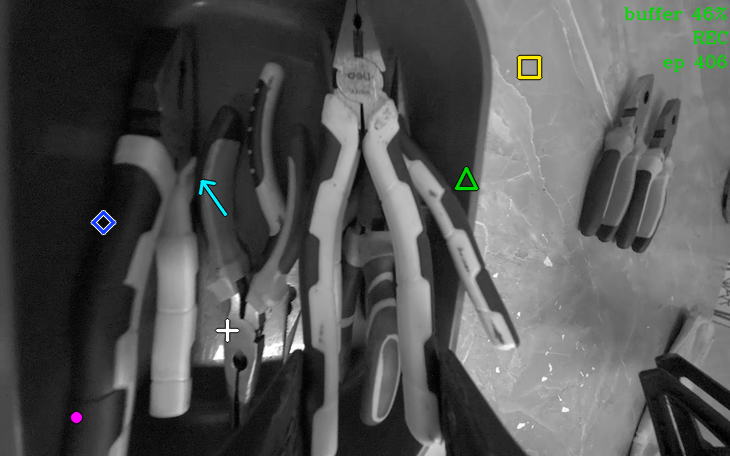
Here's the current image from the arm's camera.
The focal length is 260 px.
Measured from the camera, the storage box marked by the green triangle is 119 mm away.
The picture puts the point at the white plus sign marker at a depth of 125 mm.
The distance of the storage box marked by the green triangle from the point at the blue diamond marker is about 149 mm.
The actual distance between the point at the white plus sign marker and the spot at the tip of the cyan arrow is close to 69 mm.
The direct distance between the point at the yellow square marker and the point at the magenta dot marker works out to 320 mm.
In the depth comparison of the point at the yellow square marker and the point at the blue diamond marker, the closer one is the point at the blue diamond marker.
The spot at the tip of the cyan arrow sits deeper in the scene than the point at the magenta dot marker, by 35 mm.
